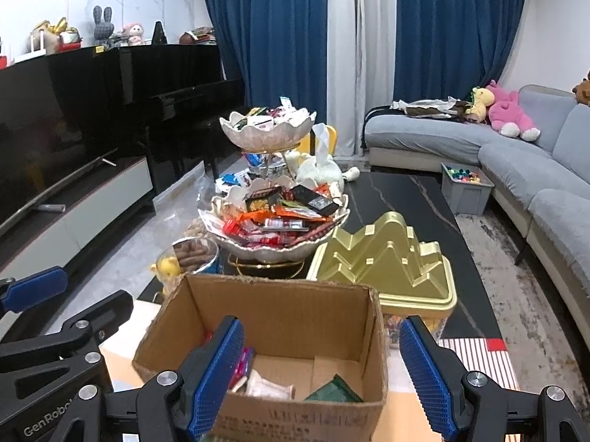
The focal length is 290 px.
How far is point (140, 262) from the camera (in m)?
1.270
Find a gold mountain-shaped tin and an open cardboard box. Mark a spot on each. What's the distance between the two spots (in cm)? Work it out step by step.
Gold mountain-shaped tin: at (380, 260), depth ≈ 36.3 cm
Open cardboard box: at (299, 425), depth ≈ 22.7 cm
Gap in the image plane ≈ 16.9 cm
Depth gap = 36.3 − 22.7 = 13.6 cm
Straight-line distance = √(gap in the image plane² + depth gap²) = √(16.9² + 13.6²) = 21.7 cm
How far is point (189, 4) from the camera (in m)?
1.952
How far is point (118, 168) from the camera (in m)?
1.331
